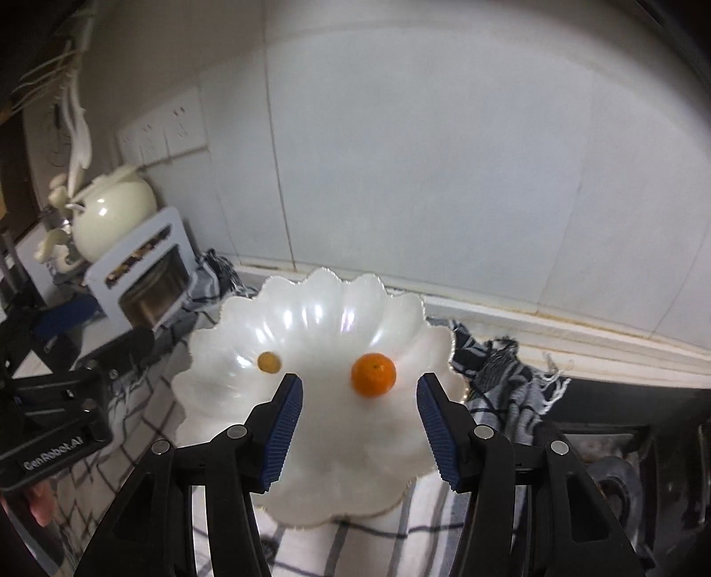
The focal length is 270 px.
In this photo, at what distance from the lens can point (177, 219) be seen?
0.34 metres

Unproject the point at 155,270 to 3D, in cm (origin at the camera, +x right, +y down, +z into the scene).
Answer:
(-30.9, -5.3, 32.8)

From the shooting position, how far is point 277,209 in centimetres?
32.6

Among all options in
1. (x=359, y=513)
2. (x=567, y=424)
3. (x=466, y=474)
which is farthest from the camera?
(x=567, y=424)

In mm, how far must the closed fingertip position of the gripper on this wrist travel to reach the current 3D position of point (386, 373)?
144

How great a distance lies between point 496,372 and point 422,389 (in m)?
0.20

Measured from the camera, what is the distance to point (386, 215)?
0.29 metres

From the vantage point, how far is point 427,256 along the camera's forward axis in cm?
31.1

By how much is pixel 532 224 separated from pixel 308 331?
0.29 m

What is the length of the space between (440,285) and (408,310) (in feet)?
0.20

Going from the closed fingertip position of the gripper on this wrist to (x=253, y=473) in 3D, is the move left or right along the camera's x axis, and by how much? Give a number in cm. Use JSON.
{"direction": "left", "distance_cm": 3.1}

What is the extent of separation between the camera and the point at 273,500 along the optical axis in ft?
0.56

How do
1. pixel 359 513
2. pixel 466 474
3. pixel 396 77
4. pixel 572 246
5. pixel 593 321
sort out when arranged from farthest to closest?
pixel 593 321, pixel 572 246, pixel 396 77, pixel 359 513, pixel 466 474

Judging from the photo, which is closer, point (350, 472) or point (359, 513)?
point (359, 513)

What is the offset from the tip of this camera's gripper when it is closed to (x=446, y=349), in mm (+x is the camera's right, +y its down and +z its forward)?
(85, 7, 130)

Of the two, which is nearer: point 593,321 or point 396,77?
point 396,77

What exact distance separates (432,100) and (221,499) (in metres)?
0.29

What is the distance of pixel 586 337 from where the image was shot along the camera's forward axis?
28.5 centimetres

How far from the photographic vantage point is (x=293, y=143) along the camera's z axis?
25.9 centimetres

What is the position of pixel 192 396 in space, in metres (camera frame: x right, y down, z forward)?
(-0.169, 0.092, 0.229)

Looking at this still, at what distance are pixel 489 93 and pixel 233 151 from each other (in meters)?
0.30

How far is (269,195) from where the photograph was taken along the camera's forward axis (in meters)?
0.32

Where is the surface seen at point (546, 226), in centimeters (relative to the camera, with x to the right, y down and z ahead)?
(20.0, -8.5, 23.4)

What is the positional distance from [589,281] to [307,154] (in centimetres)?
36.9

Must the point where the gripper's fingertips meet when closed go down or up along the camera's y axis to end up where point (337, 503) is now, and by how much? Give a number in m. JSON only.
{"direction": "down", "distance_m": 0.119}

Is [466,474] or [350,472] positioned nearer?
[466,474]

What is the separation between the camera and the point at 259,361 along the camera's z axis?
0.995 feet
